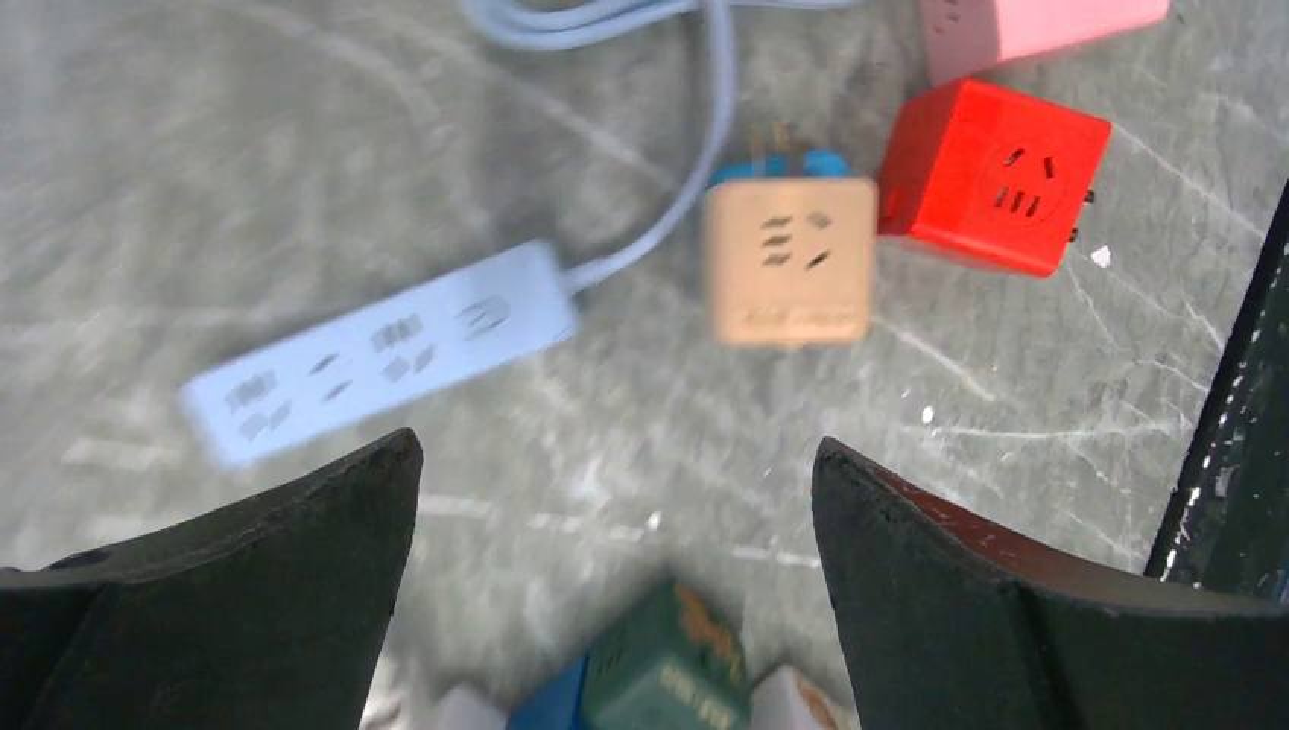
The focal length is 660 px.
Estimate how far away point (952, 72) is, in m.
0.265
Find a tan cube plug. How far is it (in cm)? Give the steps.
Pixel: (792, 263)
Edge pixels: (791, 177), (791, 345)
Apparent size = 345 - 177 = 168 px
True size ≈ 5.8 cm
Distance = focal length * true size / apparent size = 660 * 5.8 / 168 = 22.8 cm
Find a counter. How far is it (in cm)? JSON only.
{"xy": [230, 169], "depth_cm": 28.9}
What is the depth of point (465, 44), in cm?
28.0
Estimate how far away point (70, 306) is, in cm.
30.1
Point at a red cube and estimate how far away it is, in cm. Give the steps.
Pixel: (996, 174)
Edge pixels: (889, 145), (1083, 207)
Apparent size = sqrt((1083 - 889)^2 + (207 - 145)^2) = 204 px
True size ≈ 7.8 cm
Distance = focal length * true size / apparent size = 660 * 7.8 / 204 = 25.2 cm
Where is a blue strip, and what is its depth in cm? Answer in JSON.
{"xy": [380, 358], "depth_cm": 28.0}
